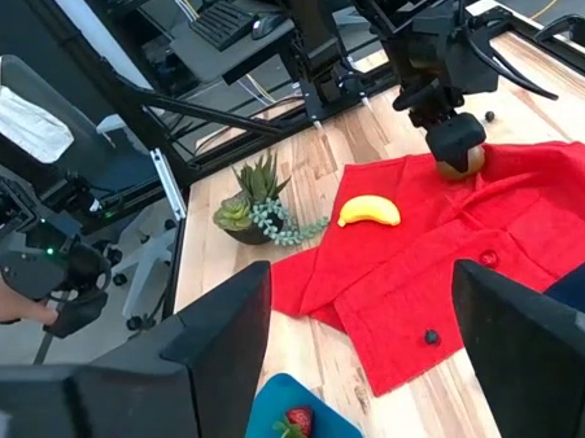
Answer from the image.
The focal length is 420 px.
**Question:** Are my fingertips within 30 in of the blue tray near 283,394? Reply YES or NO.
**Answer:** YES.

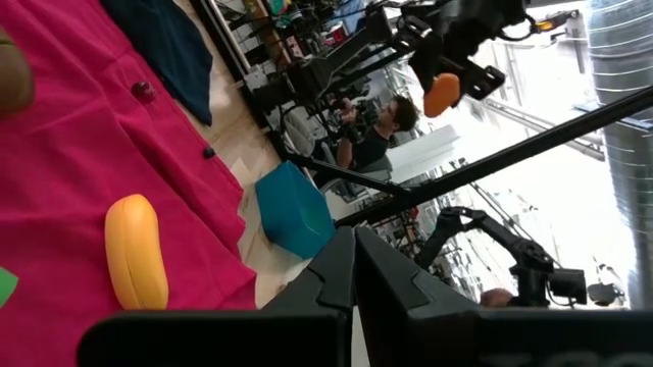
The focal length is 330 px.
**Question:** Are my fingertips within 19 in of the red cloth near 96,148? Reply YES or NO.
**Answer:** YES.

